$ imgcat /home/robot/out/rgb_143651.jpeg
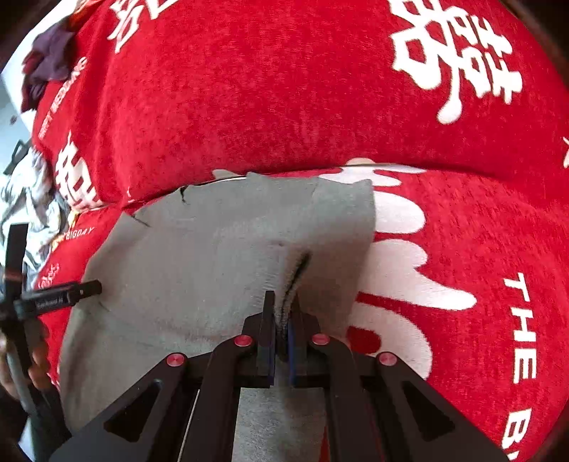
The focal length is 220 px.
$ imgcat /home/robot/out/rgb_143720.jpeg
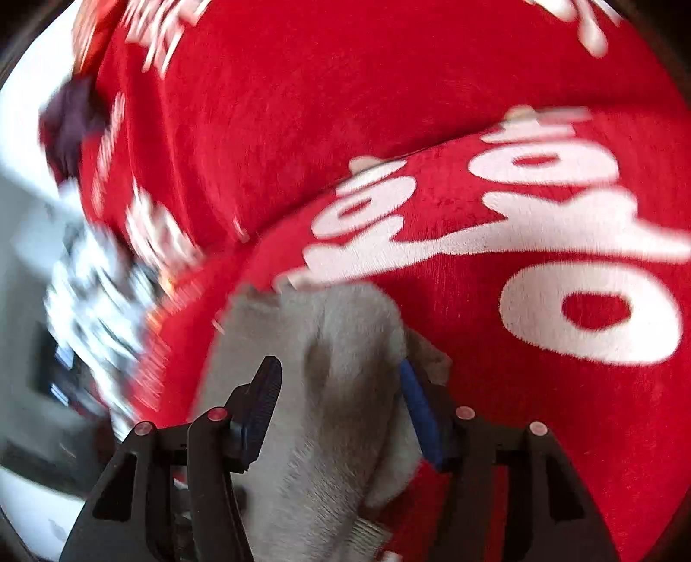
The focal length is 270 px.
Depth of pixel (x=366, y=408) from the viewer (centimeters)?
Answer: 12.9
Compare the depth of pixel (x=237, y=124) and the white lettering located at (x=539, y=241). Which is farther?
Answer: pixel (x=237, y=124)
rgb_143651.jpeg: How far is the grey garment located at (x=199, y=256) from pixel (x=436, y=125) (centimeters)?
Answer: 29.6
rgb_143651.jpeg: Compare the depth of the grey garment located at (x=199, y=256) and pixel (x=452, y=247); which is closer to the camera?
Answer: pixel (x=452, y=247)
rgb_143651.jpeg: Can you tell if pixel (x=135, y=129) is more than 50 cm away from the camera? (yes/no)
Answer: No
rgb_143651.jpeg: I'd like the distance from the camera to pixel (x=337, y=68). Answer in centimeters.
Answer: 16.1
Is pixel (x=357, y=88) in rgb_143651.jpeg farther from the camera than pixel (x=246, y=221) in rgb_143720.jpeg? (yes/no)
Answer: No
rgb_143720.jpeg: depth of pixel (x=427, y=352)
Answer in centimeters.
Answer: 13.8
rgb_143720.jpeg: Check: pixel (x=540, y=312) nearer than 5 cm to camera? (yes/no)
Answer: No
